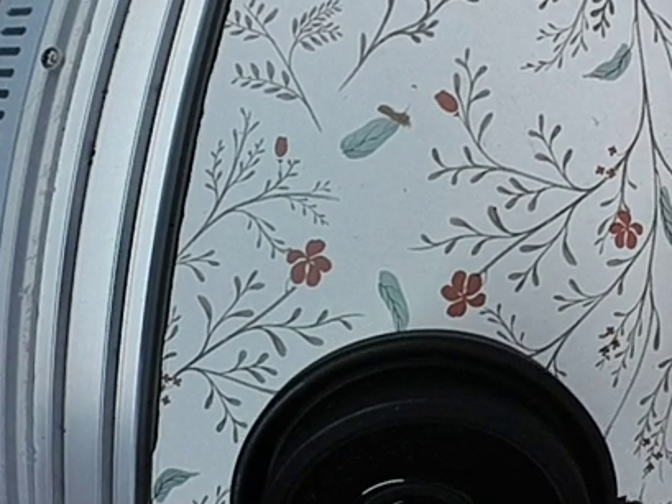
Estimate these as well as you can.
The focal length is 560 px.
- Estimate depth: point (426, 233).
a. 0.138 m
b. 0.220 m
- b
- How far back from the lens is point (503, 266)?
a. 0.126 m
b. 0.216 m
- b
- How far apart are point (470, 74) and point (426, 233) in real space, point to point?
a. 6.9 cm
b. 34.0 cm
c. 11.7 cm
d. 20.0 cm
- a
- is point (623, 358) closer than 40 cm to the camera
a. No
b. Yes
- b
